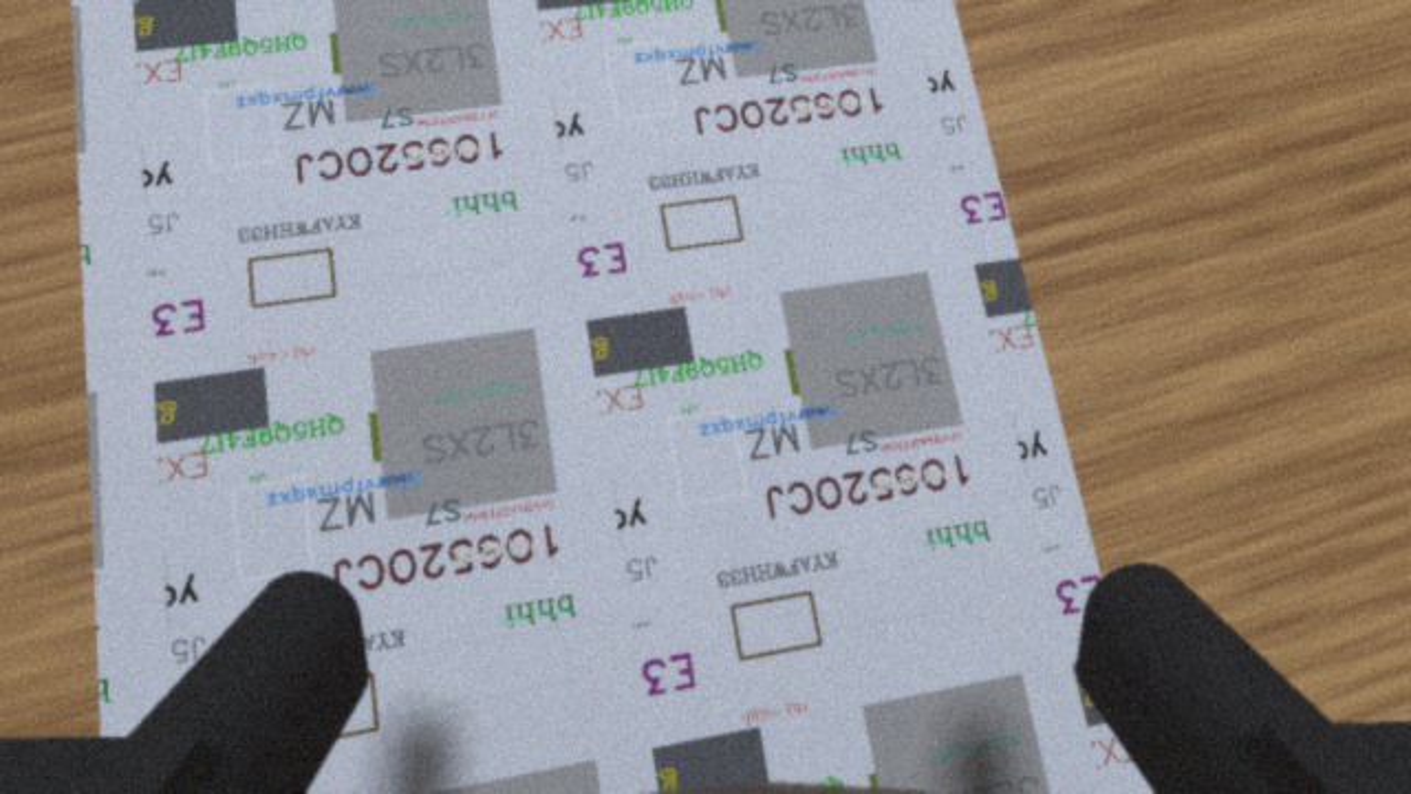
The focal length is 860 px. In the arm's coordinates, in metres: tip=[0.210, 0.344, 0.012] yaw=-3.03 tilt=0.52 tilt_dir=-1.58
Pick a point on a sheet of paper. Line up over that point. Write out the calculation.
Sheet of paper: at (585, 389)
Spot straight below the gripper: (692, 615)
Offset right in the image ≈ -0.023 m
Offset up in the image ≈ 0.049 m
Image right, in the arm's axes = (cos(yaw), sin(yaw)) = (cos(-3.03), sin(-3.03)) = (-0.994, -0.111)
Image up, in the arm's axes = (-sin(yaw), cos(yaw)) = (0.111, -0.994)
Move = offset right × image right + offset up × image up = -0.023 × (-0.994, -0.111) + 0.049 × (0.111, -0.994) = (0.028, -0.046) m
Target = tip + move = (0.210, 0.344) + (0.028, -0.046) = (0.238, 0.298) m
Length of the move = √(0.028² + (-0.046)²) = 0.054 m
Already lined up (within 0.02 m)? 0.054 ≥ 0.02, so no
